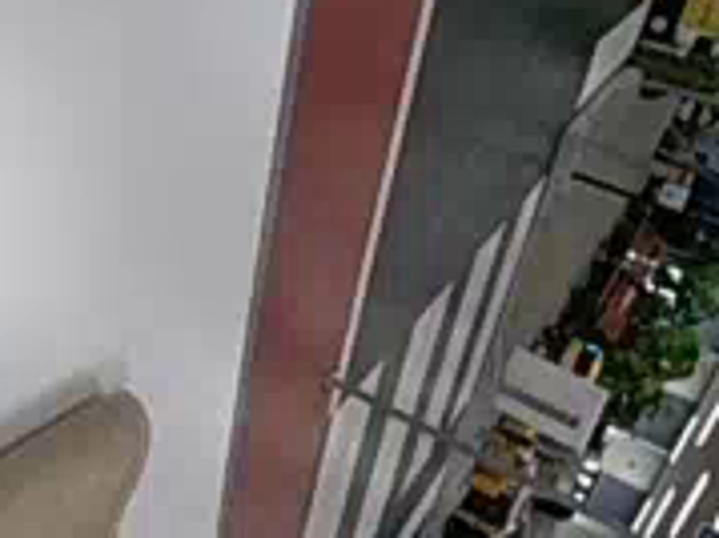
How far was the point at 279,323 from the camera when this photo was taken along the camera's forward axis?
3.015 meters

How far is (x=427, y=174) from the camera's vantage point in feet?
12.903

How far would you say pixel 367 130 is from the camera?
10.015ft

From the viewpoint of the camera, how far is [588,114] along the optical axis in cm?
710.1

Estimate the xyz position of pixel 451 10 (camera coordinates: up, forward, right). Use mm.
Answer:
(980, 3332, 339)

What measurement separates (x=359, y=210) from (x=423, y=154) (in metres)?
0.610

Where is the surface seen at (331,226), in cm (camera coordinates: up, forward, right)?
(15.0, 309.7, -10.8)

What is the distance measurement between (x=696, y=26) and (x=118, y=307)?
8.706 metres

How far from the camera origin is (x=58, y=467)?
46.0 cm

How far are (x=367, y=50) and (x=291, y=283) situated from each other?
2.660 feet

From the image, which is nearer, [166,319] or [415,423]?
[166,319]

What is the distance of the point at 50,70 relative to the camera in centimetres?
37.2

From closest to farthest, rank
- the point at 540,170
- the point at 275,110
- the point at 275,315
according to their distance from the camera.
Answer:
the point at 275,110
the point at 275,315
the point at 540,170

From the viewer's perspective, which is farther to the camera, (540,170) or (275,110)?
(540,170)

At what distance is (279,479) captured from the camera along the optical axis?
377.1cm

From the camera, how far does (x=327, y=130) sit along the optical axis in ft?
8.957

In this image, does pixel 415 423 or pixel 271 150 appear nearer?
pixel 271 150

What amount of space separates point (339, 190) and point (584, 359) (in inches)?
294.63

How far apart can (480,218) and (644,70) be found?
396.0cm

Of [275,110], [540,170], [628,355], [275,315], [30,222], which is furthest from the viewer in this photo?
[628,355]

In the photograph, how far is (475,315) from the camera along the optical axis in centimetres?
635.2

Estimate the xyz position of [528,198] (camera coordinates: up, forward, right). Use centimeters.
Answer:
(51.6, 654.3, 121.1)

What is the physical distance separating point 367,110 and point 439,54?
607 millimetres
